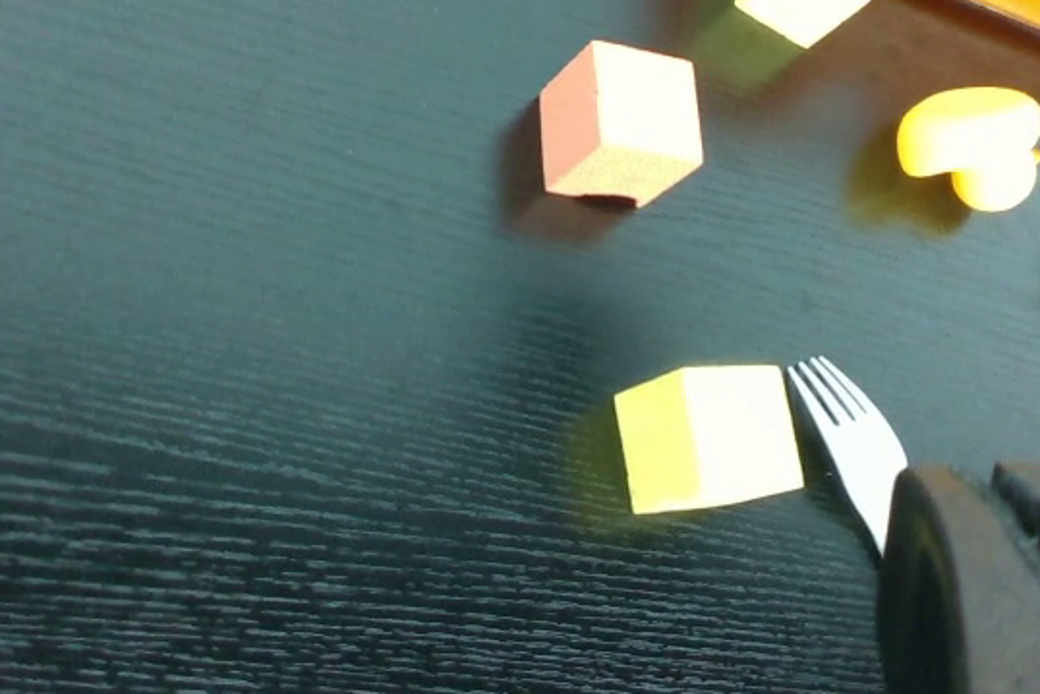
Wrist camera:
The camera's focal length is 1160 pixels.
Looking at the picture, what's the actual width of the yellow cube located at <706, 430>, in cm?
5.0

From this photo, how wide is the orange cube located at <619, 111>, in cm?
5.0

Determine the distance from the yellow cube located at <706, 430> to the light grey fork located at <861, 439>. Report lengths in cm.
8.0

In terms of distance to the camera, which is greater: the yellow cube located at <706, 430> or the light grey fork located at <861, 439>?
light grey fork

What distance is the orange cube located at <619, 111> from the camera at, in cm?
34.8

